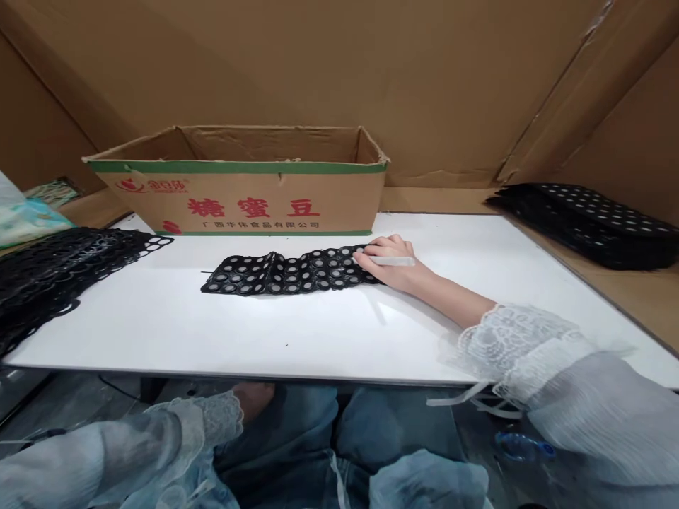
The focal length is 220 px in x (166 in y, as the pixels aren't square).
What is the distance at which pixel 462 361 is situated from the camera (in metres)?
0.208

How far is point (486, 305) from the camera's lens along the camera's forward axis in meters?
0.241

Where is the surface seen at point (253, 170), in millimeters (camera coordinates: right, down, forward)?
(-117, -153, 303)

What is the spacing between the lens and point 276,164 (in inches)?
11.69

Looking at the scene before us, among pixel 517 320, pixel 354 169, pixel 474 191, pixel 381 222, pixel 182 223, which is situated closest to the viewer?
pixel 517 320

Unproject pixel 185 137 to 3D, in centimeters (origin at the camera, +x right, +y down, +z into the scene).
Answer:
(-35.1, -35.3, 50.4)

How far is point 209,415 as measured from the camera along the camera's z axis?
274 millimetres

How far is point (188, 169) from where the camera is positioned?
30.2 centimetres

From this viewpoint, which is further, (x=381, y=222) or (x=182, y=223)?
(x=381, y=222)

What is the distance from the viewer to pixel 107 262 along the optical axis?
1.079 ft

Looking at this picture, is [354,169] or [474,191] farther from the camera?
[474,191]

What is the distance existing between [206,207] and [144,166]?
9.7 centimetres

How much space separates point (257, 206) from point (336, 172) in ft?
0.467

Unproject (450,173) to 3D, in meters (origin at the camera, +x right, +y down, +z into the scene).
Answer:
(0.287, -0.279, 0.596)

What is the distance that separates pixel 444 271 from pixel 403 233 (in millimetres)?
133

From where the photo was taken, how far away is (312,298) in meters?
0.291

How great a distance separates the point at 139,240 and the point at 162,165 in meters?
0.196

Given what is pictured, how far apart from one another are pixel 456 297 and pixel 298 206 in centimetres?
27.3

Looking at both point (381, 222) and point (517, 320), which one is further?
point (381, 222)

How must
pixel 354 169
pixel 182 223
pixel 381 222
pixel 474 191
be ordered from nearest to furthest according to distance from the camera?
pixel 354 169
pixel 182 223
pixel 381 222
pixel 474 191

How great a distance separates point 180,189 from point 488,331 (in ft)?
1.482

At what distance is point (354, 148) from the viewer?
0.537 m

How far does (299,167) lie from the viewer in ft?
0.984
